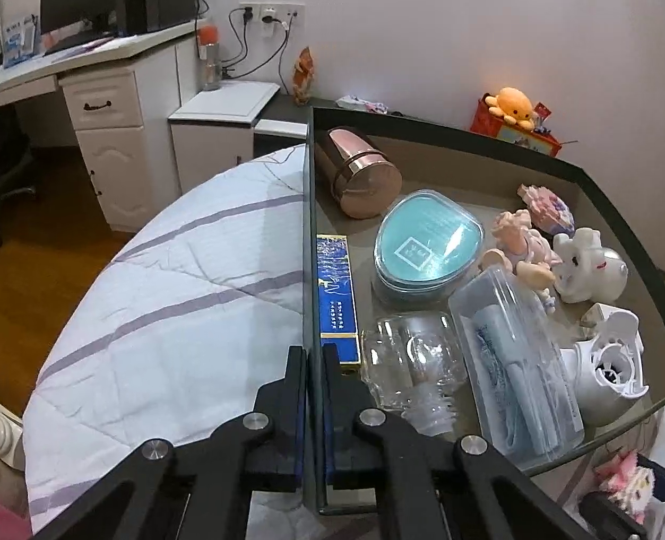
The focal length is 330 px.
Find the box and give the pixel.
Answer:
[310, 218]

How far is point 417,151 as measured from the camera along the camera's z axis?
0.238 metres

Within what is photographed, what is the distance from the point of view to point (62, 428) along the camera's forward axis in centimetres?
9.6

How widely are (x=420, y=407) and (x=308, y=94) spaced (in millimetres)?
1199

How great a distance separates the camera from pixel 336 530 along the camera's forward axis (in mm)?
98

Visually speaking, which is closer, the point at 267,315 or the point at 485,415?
the point at 485,415

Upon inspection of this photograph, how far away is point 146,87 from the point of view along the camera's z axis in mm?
718

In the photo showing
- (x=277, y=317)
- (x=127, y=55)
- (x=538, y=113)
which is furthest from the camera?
(x=538, y=113)

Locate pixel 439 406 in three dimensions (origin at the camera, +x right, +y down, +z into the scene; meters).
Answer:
(0.046, 0.057, 0.124)

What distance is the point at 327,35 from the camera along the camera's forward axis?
98.2 cm

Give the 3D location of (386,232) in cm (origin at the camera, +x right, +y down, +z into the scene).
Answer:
(2.8, -2.0, 16.7)

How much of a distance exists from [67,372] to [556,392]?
0.724ft

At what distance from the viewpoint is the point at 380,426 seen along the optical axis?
2.90 inches

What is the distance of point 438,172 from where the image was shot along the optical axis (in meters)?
0.249

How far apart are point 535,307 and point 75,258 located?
1354mm

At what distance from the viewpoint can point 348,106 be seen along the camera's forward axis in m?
1.106

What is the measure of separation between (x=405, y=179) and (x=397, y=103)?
1105mm

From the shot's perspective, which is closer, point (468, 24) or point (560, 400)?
point (560, 400)
